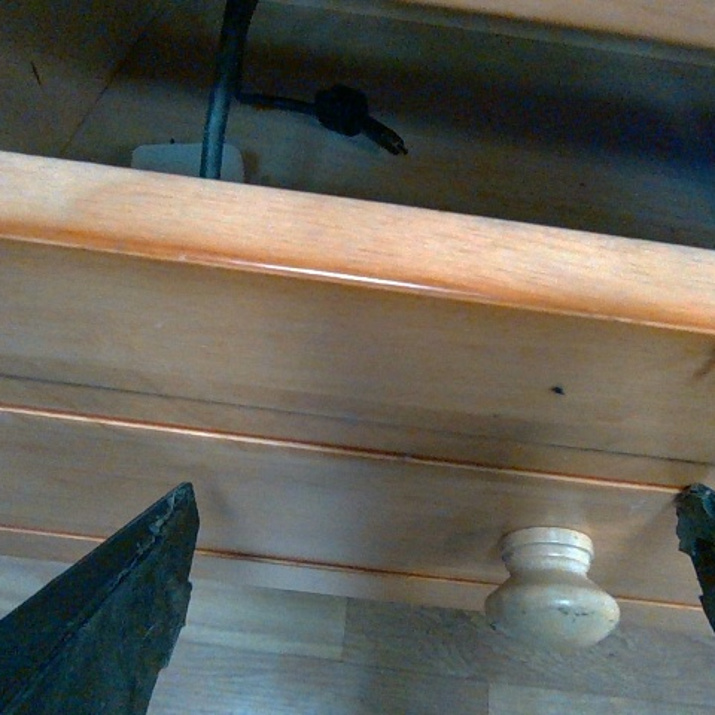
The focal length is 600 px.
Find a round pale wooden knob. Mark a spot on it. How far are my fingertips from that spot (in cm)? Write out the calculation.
Where the fingertips would meet: at (428, 497), depth ~ 10.0 cm
Round pale wooden knob: at (553, 586), depth ~ 9.8 cm
Ahead = object depth - fingertip depth = 9.8 - 10.0 = -0.2 cm
Right of the fingertips ~ 2.0 cm
Down from the fingertips ~ 1.4 cm
Total distance = sqrt(ahead**2 + right**2 + down**2) = sqrt((-0.2)**2 + 2.0**2 + 1.4**2) = 2.4 cm
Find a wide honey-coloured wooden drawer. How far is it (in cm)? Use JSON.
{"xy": [353, 298], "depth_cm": 6.6}
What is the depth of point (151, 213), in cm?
6.8
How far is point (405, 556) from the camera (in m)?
0.127
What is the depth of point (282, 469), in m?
0.101
